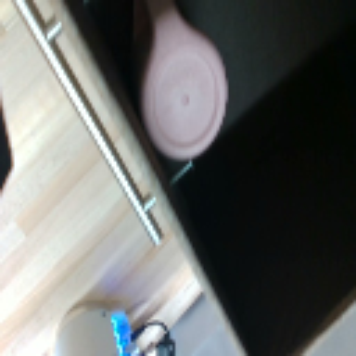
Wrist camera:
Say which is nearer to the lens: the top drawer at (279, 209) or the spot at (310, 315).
spot at (310, 315)
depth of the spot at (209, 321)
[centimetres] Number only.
83.0
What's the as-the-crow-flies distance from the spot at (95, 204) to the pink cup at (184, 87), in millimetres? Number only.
435
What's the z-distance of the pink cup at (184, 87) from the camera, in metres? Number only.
0.273
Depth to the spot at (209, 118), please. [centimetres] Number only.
28.5
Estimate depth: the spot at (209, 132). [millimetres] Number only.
288
